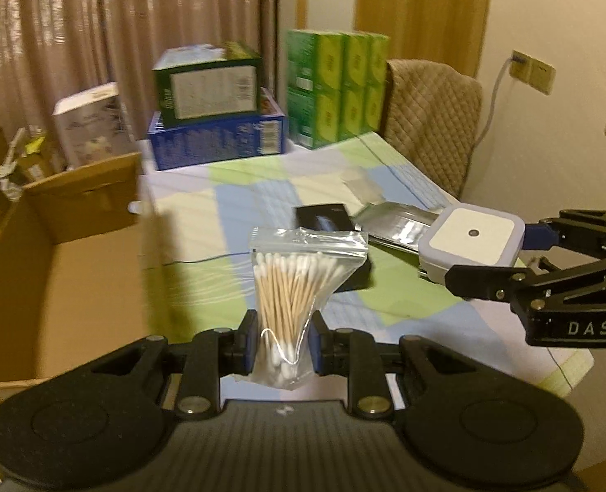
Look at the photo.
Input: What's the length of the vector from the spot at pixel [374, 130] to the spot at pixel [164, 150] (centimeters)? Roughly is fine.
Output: 53 cm
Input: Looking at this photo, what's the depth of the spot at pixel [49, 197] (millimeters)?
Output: 348 mm
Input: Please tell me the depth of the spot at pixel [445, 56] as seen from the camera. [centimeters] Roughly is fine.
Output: 76 cm
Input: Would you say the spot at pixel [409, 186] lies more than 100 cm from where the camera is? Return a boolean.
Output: false
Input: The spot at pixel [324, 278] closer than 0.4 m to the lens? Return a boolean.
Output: true
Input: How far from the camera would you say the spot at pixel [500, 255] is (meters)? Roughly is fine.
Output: 0.15 m
